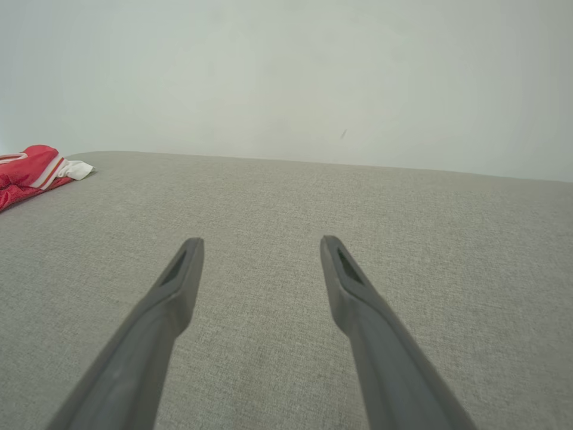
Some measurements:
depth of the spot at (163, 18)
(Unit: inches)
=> 22.8 inches
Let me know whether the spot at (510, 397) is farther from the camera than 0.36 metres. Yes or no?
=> no
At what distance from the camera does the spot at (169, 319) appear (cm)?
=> 7.6 centimetres
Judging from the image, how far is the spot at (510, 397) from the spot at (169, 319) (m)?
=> 0.186 metres
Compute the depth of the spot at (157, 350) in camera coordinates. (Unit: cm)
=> 6.7 centimetres
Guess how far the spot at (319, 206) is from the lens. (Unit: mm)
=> 318 millimetres
